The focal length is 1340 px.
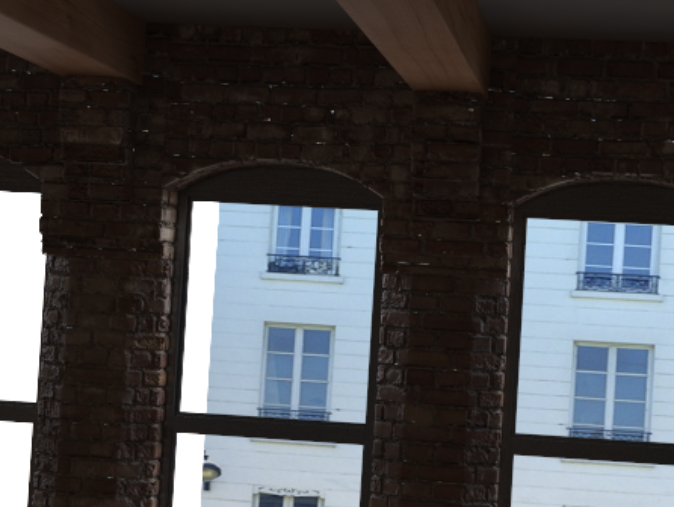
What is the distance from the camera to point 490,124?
18.0 ft

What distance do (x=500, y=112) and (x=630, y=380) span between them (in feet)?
4.11

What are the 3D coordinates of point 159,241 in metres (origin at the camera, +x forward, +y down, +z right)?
(5.78, -0.05, -0.74)

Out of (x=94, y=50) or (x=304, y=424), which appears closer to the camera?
(x=94, y=50)

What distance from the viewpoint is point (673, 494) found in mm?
5464

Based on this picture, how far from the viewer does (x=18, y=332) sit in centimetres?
611

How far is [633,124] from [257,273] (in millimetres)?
1746

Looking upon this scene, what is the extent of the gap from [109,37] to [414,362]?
5.82 feet

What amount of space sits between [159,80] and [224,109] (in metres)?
0.31

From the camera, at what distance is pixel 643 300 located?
5556 millimetres

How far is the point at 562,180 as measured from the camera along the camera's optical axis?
5.42 m

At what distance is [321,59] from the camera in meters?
5.65

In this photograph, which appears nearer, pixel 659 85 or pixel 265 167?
pixel 659 85

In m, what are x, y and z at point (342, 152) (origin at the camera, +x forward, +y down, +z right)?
(5.61, -0.42, 0.03)

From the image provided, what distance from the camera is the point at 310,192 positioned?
230 inches

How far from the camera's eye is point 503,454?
18.4 feet

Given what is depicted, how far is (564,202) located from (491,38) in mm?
747

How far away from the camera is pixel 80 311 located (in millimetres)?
5850

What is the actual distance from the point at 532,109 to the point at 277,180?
1164mm

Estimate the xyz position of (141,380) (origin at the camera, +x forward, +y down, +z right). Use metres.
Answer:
(5.82, 0.54, -0.82)

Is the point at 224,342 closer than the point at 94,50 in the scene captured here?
No
